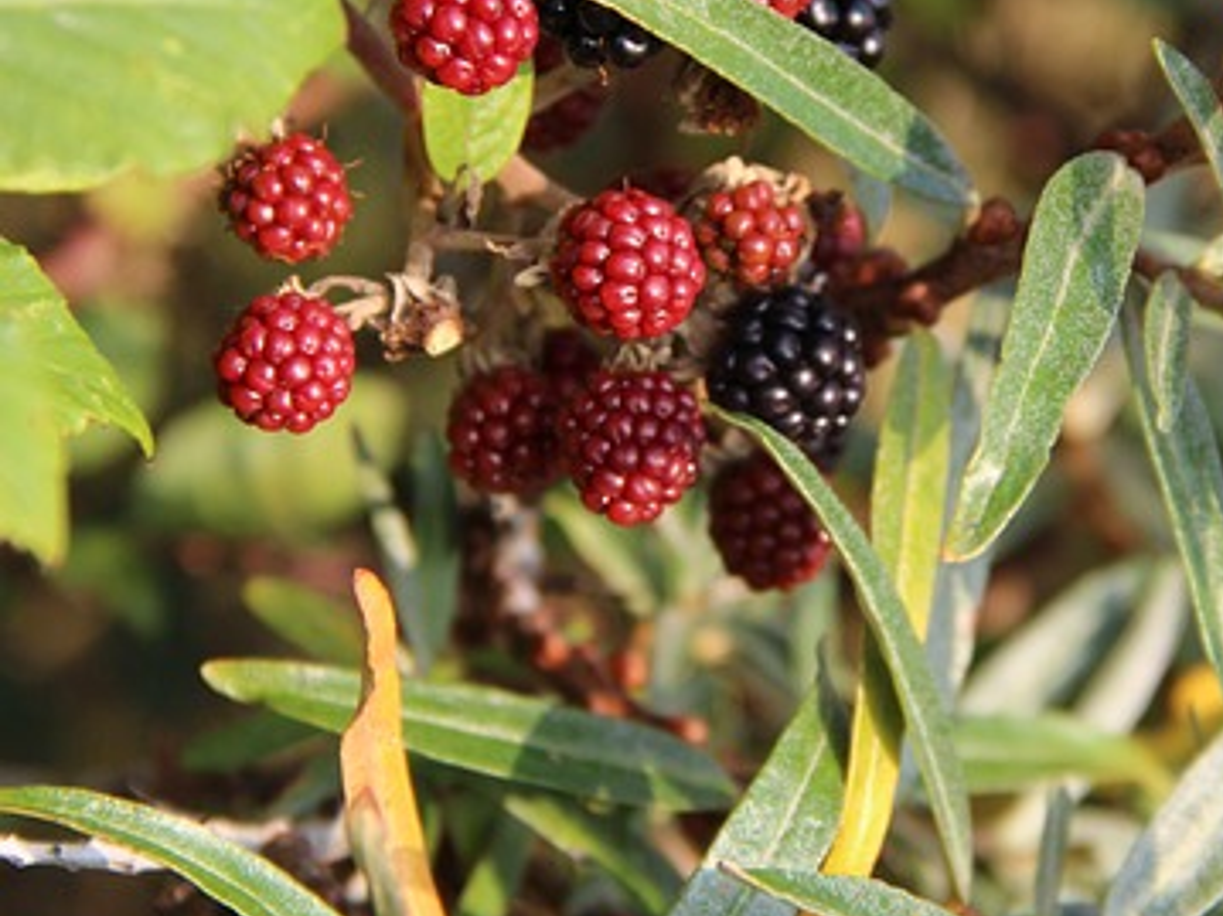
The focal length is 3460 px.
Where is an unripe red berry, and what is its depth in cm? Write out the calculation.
Location: (287, 362)
Edges: (243, 420), (328, 304)
Size in pixels = √((328 − 243)² + (420 − 304)²) = 144 px
Actual size ≈ 1.3 cm
Distance from the camera = focal length × actual size / size in pixels = 3460 × 1.3 / 144 = 31.2 cm
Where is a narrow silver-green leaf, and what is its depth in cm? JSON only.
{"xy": [1214, 604], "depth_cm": 31.6}
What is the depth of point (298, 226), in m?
0.310
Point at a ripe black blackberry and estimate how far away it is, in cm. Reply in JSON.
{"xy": [604, 22], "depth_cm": 31.4}
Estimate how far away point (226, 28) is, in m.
0.279
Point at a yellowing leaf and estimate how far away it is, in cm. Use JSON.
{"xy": [393, 812], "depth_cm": 31.2}
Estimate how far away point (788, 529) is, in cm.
34.2
